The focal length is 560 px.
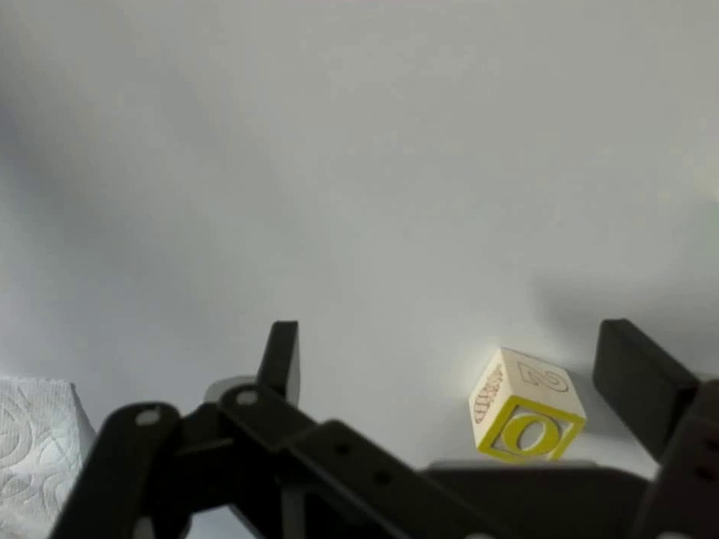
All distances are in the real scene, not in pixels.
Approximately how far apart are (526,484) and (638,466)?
187 millimetres

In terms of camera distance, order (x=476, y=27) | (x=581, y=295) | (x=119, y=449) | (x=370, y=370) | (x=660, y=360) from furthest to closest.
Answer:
(x=370, y=370)
(x=581, y=295)
(x=476, y=27)
(x=660, y=360)
(x=119, y=449)

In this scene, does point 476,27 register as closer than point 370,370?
Yes

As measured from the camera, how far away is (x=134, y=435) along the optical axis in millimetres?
100

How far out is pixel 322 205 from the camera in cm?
20.0

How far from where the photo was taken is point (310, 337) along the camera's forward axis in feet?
0.75

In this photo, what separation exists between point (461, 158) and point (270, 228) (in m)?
0.07

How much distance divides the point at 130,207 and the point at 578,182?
0.525ft

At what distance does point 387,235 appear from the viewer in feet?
0.67

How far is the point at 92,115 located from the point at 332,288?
10.5 cm

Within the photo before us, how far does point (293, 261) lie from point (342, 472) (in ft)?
0.43

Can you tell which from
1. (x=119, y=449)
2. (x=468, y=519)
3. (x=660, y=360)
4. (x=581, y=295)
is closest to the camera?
(x=468, y=519)

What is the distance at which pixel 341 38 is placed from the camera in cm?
17.3

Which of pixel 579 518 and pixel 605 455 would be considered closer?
pixel 579 518

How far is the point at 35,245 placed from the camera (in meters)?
0.22

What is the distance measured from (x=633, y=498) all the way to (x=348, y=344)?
14.7 centimetres

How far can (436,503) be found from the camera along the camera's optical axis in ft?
0.25

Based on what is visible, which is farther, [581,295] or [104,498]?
[581,295]

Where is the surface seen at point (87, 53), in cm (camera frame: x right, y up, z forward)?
(-8.9, 7.1, 18.1)

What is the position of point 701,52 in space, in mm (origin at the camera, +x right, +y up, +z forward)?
(101, 64, 168)

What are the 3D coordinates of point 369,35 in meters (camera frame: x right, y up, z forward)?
(0.003, 0.072, 0.173)

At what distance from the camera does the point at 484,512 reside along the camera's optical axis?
3.17 inches

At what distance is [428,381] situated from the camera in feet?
0.77
